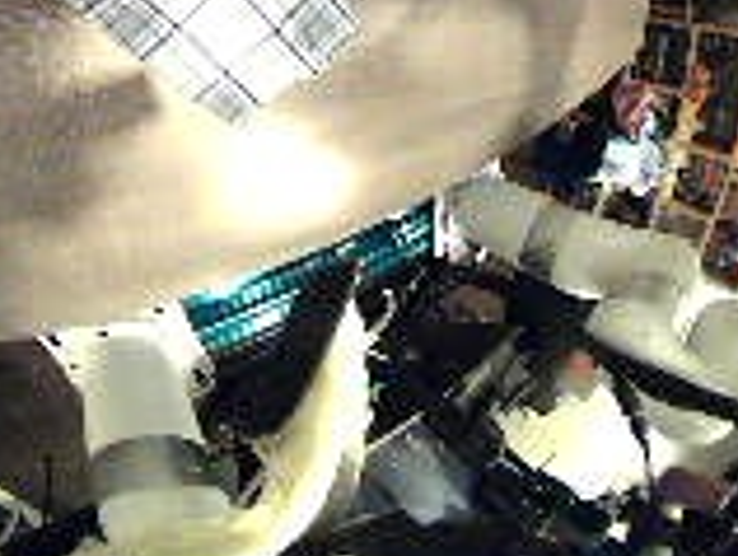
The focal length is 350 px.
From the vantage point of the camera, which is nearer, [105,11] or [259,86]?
[105,11]

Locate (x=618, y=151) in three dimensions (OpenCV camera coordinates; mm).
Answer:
(1071, -414, 1278)

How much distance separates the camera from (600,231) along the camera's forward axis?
0.358 m

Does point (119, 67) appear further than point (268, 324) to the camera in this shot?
No

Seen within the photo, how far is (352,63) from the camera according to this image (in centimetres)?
18.6

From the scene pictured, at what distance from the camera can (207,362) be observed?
1.258 feet

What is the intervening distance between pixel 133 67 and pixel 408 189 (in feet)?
0.719

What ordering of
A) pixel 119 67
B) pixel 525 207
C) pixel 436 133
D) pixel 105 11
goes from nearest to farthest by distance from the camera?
pixel 105 11 → pixel 119 67 → pixel 436 133 → pixel 525 207

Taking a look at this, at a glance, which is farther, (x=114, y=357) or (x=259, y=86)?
(x=114, y=357)

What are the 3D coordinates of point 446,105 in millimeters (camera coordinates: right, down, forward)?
(65, -131, 256)

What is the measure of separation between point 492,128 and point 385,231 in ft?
0.608

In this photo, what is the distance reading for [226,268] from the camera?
226mm

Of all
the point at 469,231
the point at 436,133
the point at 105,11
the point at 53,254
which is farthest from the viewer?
the point at 469,231

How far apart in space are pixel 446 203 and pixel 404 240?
2.96 inches

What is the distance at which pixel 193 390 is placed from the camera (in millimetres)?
404

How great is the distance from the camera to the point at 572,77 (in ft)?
1.233

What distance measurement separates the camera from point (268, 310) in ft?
1.328

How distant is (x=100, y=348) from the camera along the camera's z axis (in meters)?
0.276

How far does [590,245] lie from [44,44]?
468 mm

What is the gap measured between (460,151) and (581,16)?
278 mm

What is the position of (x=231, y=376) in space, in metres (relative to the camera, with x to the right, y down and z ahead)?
(-0.160, 0.130, 0.441)

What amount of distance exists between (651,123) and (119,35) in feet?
6.318

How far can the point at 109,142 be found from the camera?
137mm
